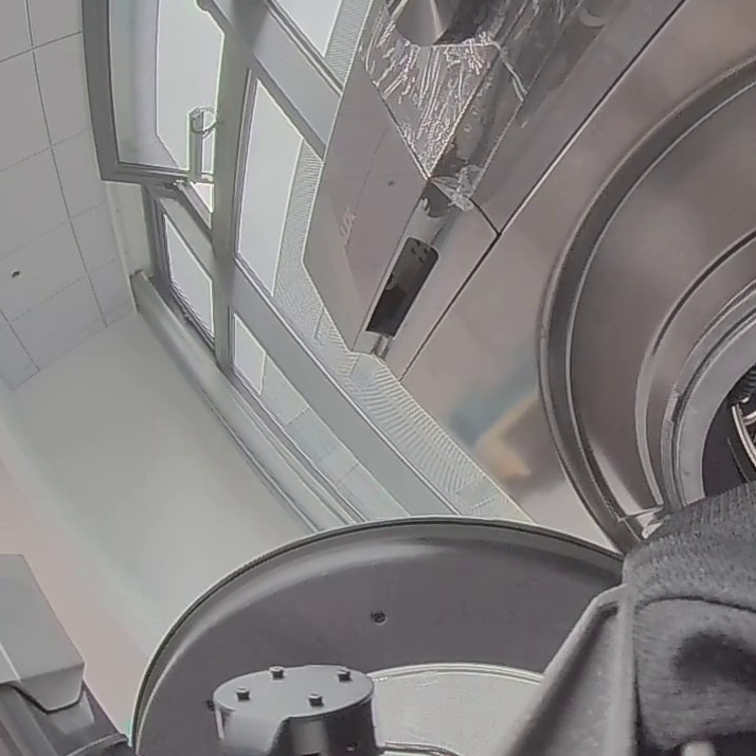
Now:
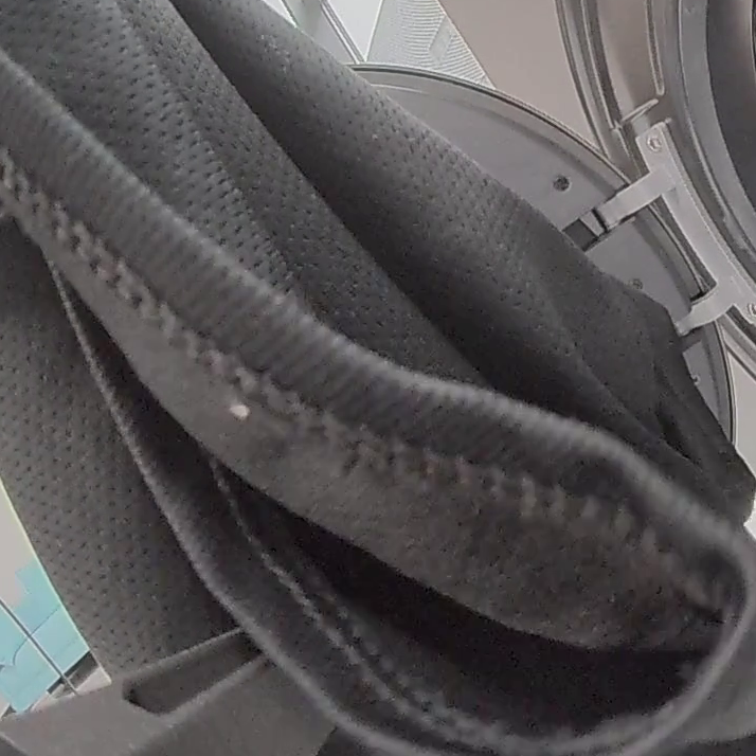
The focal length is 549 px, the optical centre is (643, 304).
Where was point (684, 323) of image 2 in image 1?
hidden
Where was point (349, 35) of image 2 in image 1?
[267, 288]
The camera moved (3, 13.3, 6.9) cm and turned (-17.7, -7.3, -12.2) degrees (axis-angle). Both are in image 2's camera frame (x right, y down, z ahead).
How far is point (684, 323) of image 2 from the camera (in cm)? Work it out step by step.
Match in image 1: hidden, so can't triangulate
Depth: about 30.2 cm
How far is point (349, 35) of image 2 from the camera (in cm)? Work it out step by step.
Match in image 1: (267, 288)
Lens distortion: too large to triangulate
Depth: about 224.1 cm
